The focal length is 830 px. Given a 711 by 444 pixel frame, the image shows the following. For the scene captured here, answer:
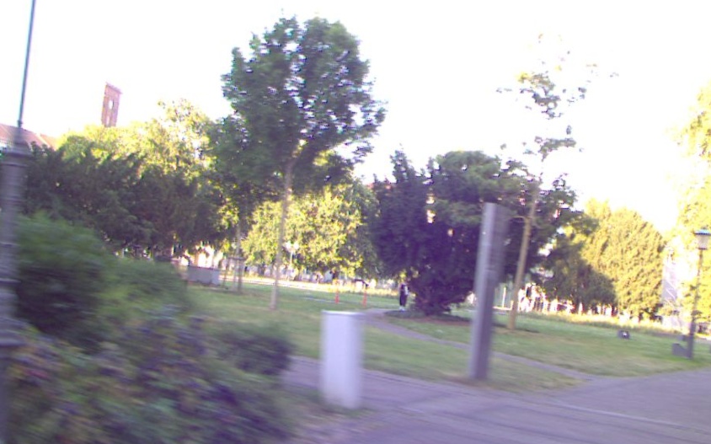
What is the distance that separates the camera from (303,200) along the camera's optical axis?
2163 cm

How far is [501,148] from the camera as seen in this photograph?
88.4 feet

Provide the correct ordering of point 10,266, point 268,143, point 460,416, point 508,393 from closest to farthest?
point 10,266
point 460,416
point 508,393
point 268,143

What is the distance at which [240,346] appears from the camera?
797cm

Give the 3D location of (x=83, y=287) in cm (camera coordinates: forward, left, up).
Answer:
(609, 196, -46)

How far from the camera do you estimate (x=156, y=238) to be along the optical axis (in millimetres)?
36158

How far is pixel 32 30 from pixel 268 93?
48.0ft

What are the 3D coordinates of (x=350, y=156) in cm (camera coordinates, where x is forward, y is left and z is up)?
(2202, 10, 163)

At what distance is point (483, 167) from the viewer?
25532mm

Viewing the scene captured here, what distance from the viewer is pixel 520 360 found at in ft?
48.2

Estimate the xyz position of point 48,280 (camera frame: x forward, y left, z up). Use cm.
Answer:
(599, 218, -40)

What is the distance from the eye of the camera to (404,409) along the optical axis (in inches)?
327

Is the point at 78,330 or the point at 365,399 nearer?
the point at 78,330

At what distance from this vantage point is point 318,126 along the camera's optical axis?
20.5m

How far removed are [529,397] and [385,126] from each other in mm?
12959

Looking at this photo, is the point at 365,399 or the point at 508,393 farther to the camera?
the point at 508,393

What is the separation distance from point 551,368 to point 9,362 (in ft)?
38.9

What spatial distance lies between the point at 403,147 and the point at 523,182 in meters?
5.68

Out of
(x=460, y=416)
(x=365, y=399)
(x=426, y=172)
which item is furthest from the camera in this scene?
(x=426, y=172)

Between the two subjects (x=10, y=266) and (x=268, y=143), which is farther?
(x=268, y=143)

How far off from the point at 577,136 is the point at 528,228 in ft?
10.0

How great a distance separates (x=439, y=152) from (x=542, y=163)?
19.1 feet

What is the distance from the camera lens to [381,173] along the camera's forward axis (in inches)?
1147
